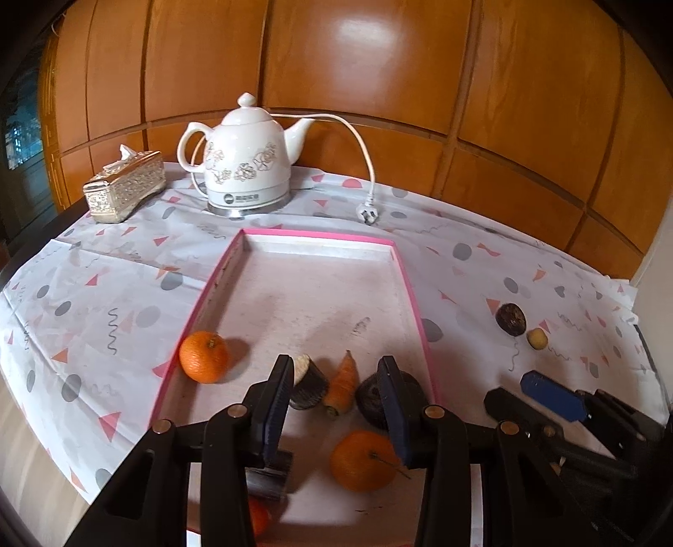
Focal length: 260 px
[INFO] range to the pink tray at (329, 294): 0.259 meters.
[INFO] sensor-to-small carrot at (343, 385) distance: 0.170 meters.
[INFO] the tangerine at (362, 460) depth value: 0.118 meters.
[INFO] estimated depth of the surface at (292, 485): 0.128 meters.
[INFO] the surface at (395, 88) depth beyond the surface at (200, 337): 0.183 meters.
